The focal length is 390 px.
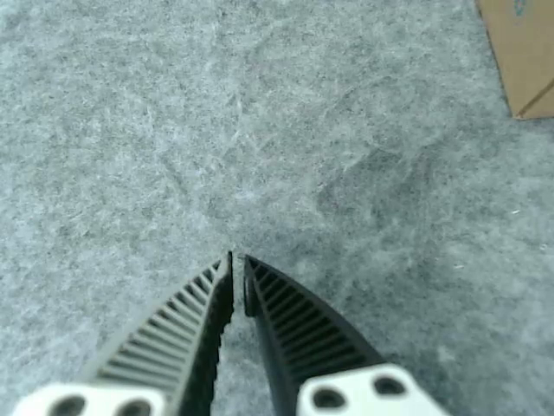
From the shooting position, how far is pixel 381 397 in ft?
0.234

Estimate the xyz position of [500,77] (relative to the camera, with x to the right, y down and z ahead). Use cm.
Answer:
(9.9, -5.9, 17.3)

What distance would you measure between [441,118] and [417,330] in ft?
0.291

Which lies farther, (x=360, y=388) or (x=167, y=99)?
(x=167, y=99)

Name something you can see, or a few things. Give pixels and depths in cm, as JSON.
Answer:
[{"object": "box", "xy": [524, 52], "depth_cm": 15.5}]

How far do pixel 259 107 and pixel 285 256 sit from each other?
0.068 meters

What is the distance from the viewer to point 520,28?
15.6 cm

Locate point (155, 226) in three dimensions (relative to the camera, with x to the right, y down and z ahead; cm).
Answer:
(-4.9, 0.7, 15.9)

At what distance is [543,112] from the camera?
0.520ft

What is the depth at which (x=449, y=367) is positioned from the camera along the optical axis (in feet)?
0.454

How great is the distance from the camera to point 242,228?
0.156 m

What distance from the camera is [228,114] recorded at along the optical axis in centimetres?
17.2

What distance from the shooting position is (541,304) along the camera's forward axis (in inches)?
5.64

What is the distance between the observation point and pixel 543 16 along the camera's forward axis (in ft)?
0.466

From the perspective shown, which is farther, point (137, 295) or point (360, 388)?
point (137, 295)

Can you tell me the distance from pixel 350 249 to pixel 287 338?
67mm

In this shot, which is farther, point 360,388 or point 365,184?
point 365,184

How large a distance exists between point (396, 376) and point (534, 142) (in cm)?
13.6
